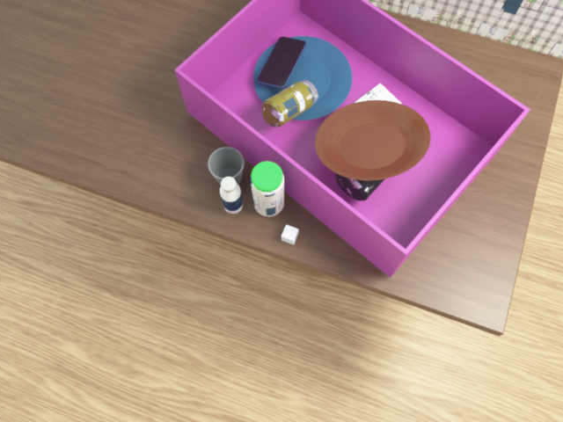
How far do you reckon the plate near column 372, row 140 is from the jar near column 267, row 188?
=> Estimated: 0.26 m.
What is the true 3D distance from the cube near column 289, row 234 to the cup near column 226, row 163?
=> roughly 0.22 m
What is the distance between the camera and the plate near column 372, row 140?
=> Approximately 1.21 m.
